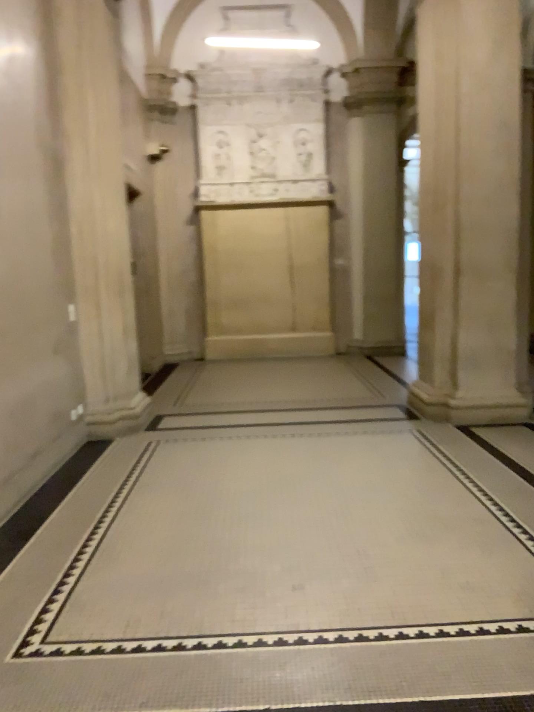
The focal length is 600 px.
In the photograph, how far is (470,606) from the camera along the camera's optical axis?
2523 millimetres

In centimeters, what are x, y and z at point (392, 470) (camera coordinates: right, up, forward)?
(89, -83, 428)

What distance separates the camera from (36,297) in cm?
435

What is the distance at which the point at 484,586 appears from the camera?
2.67 metres

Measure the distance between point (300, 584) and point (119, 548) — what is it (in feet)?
3.43

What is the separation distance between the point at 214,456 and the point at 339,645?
2.55 m

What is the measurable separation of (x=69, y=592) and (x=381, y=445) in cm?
283

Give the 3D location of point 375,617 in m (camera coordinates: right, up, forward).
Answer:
(0.44, -1.09, 2.47)

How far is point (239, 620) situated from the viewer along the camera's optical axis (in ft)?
8.19

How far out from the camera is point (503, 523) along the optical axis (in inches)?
131

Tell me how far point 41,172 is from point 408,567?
12.7ft

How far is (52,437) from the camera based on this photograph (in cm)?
463

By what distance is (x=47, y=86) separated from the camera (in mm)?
4879

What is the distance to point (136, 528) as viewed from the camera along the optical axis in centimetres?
344

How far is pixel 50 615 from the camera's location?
260 centimetres

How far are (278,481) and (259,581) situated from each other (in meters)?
1.35

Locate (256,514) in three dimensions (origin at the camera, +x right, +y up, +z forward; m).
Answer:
(-0.07, -0.96, 3.58)

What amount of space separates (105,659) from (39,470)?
2226 mm
